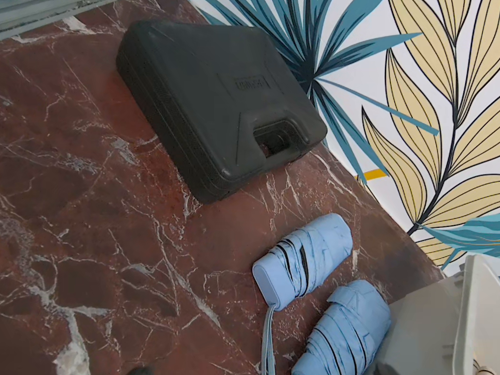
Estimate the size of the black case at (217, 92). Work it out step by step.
Real span: about 18.5 cm
Edge pixels: (175, 23), (265, 170)
Span in pixels = sqrt((265 - 175)^2 + (170 - 23)^2) = 172 px
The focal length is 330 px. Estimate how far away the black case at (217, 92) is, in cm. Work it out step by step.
Depth = focal length * real span / span in pixels = 330 * 18.5 / 172 = 35.5 cm
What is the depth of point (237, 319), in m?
0.326
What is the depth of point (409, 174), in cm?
60.2
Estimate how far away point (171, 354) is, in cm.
27.3
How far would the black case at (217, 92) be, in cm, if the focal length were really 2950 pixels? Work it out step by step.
Depth = focal length * real span / span in pixels = 2950 * 18.5 / 172 = 317.3 cm
